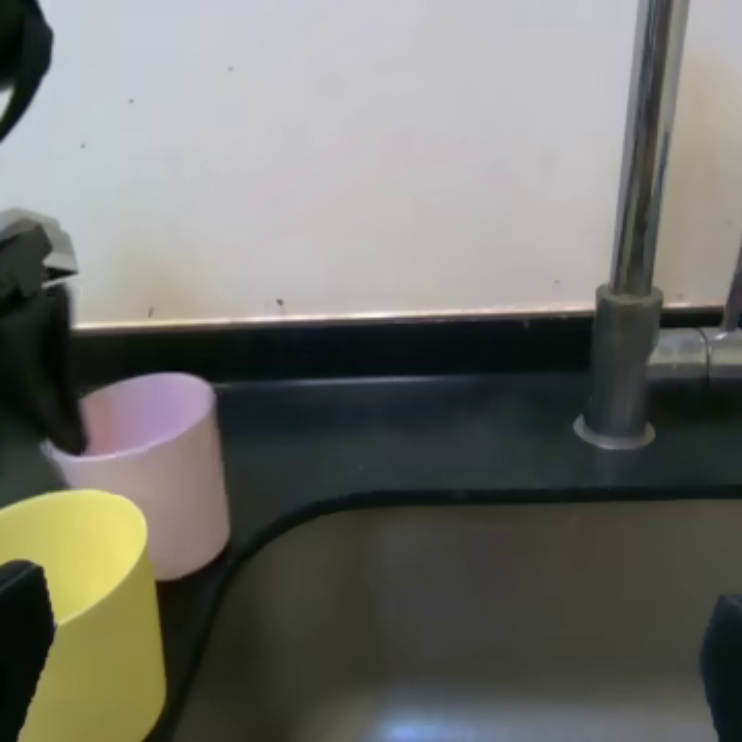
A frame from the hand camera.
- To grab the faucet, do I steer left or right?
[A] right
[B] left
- A
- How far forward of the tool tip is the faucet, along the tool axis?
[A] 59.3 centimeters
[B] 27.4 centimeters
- B
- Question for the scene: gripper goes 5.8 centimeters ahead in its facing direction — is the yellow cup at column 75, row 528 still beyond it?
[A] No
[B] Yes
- B
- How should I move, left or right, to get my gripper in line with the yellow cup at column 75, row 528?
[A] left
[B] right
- A
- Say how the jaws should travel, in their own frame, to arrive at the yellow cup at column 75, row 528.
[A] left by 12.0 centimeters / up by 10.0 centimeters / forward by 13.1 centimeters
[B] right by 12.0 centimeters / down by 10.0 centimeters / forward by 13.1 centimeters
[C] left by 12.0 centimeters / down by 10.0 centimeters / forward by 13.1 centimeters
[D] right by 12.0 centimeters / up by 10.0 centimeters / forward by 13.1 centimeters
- C
